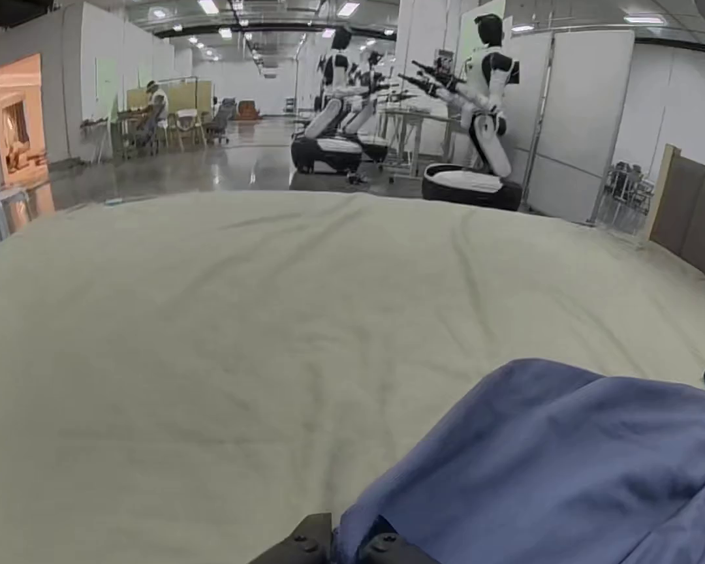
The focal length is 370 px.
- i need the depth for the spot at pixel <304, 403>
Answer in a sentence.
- The camera is 10.1 inches from the spot at pixel <304, 403>.
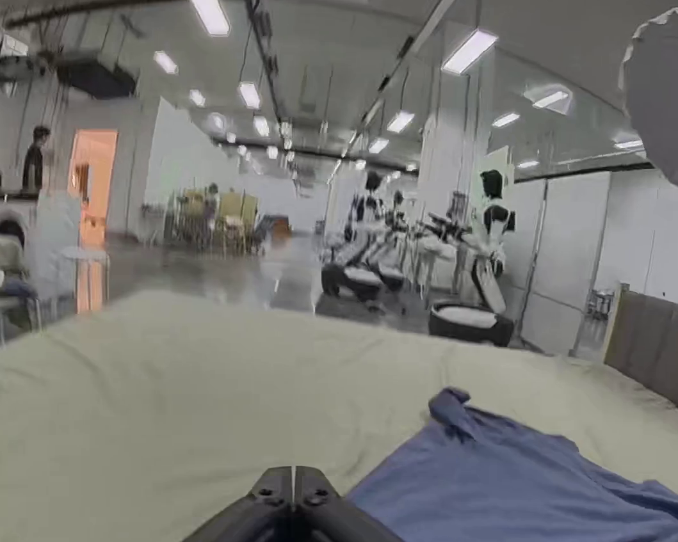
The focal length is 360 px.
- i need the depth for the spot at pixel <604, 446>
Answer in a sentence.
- The camera is 23.1 inches from the spot at pixel <604, 446>.
